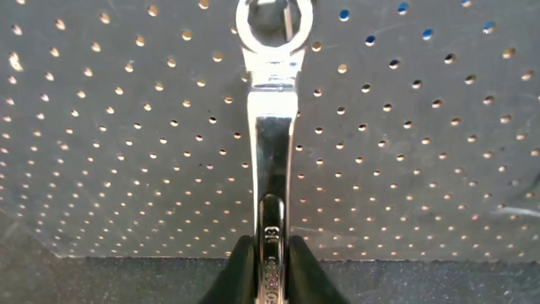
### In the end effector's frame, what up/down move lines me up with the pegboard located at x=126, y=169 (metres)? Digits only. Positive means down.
0.030

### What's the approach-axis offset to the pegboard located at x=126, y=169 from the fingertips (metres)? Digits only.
0.103

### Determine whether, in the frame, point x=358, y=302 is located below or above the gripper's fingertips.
below

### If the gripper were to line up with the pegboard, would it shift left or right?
left

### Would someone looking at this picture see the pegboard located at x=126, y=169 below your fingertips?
no

